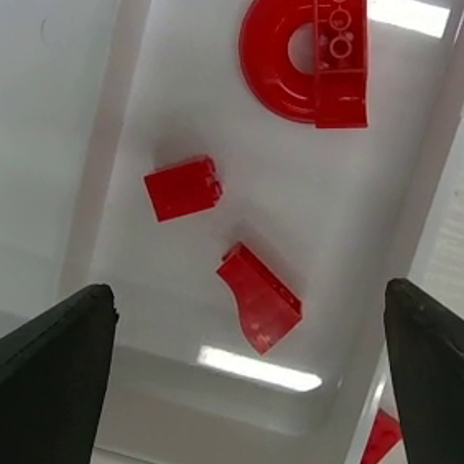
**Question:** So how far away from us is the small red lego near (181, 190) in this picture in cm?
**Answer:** 21.1 cm

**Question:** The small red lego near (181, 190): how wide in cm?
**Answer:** 2.3 cm

